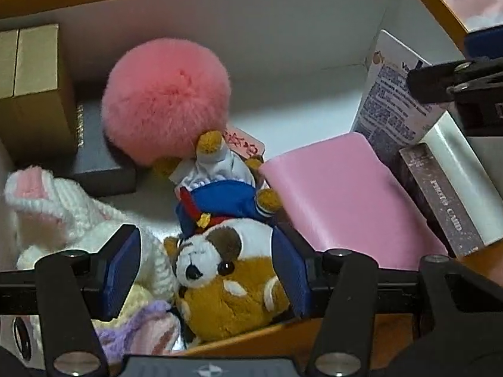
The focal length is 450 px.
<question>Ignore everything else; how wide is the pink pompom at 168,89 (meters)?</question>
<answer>I'd estimate 0.076 m.</answer>
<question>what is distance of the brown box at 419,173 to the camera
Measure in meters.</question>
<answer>0.242 m from the camera.</answer>
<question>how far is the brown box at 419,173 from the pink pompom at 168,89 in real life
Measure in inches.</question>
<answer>I get 6.0 in.</answer>
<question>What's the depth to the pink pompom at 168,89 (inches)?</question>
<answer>Somewhere near 9.6 in.</answer>
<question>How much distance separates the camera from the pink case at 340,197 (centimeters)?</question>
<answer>About 23.6 cm from the camera.</answer>
